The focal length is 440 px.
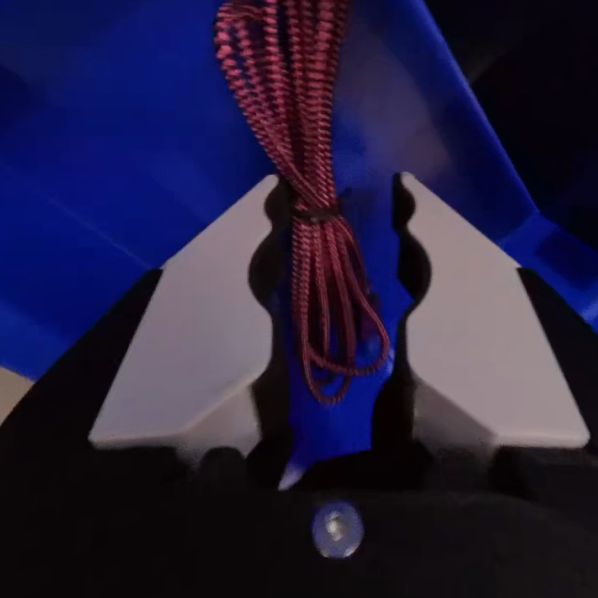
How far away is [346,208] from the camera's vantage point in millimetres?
168

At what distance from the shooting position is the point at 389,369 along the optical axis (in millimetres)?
196

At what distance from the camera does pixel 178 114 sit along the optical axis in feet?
0.445

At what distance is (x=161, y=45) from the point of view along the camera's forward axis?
0.123 meters

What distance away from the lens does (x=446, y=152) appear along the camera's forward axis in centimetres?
16.1

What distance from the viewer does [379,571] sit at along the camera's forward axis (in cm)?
5.1

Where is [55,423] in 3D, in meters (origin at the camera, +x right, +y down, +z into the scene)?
(-0.034, 0.016, 0.072)

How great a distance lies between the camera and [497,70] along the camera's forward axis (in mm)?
117

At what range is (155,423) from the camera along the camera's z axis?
0.071 meters

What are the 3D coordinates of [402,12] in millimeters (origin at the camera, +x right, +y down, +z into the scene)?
(34, -94, 128)

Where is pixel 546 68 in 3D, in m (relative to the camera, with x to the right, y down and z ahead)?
(0.061, -0.057, 0.095)

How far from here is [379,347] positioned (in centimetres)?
18.2
